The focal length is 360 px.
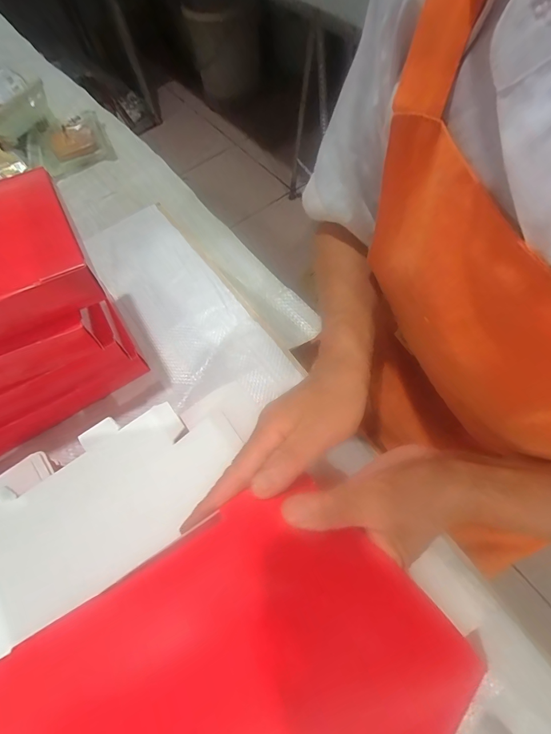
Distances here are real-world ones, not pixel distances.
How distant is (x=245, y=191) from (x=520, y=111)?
1.52 meters

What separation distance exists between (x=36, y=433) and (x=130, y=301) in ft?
0.58

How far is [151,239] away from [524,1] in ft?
1.42

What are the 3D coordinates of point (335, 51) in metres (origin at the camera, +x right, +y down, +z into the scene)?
(0.165, -0.871, 1.012)

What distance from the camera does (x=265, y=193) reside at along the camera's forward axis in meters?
1.48

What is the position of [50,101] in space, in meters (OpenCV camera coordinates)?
(-0.359, -0.423, 0.573)

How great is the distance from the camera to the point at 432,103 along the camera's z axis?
0.17 metres

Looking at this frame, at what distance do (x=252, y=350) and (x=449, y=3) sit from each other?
0.974ft

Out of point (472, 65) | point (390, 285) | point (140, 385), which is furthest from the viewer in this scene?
point (140, 385)

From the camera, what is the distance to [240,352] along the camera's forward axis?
401mm

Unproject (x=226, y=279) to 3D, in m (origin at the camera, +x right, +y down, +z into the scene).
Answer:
(-0.060, -0.106, 0.446)

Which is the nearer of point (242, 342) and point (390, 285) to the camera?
point (390, 285)

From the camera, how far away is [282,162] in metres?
1.59

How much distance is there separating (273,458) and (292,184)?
147.7 cm

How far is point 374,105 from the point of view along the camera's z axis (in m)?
0.23

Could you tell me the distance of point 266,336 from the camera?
40.6cm

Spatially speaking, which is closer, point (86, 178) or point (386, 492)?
point (386, 492)

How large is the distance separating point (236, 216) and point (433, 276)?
1338 mm

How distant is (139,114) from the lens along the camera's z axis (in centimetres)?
180.7

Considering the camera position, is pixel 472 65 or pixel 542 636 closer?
pixel 472 65

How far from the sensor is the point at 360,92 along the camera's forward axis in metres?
0.24

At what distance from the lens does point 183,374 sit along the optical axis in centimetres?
39.4

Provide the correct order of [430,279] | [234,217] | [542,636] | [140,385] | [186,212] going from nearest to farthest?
[430,279] < [140,385] < [186,212] < [542,636] < [234,217]
